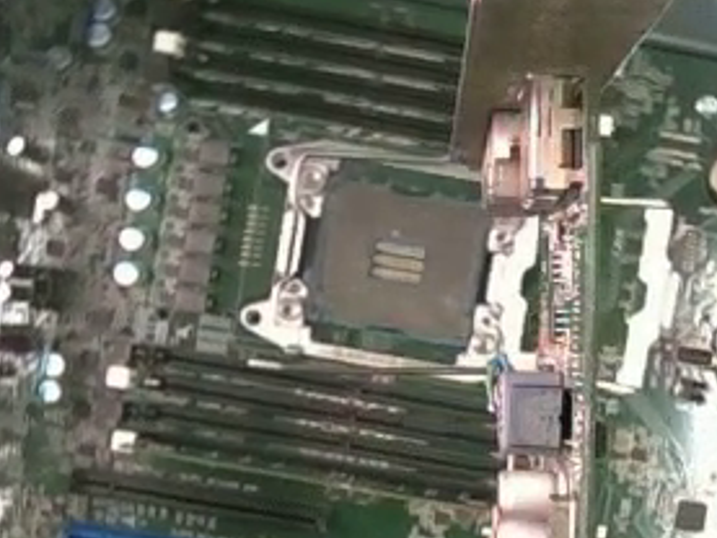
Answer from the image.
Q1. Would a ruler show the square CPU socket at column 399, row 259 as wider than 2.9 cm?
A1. Yep.

